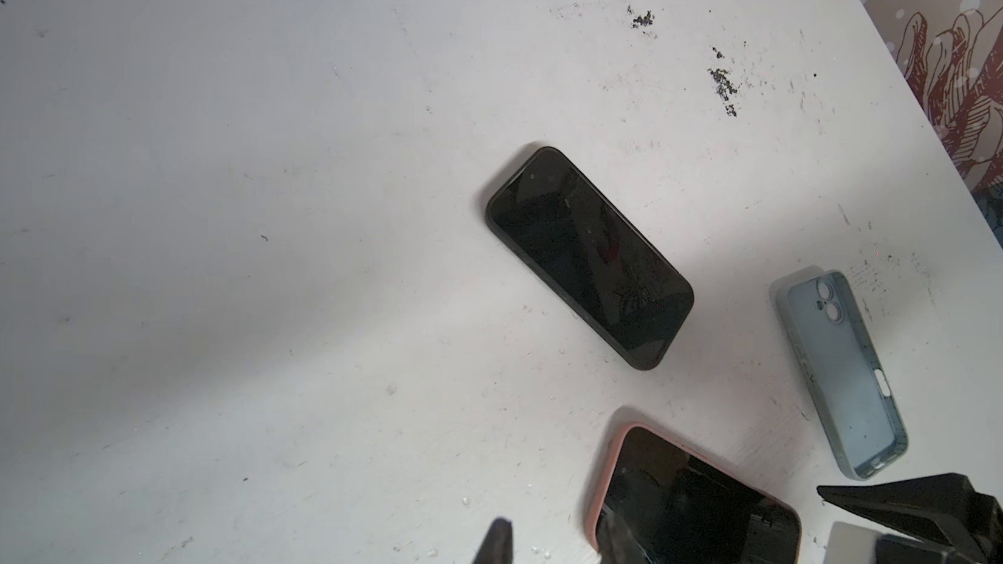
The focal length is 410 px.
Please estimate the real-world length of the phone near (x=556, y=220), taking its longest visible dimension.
~14.9 cm
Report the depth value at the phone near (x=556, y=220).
~27.0 cm
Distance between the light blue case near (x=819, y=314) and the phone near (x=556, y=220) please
~24.2 cm
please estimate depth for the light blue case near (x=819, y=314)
~34.5 cm
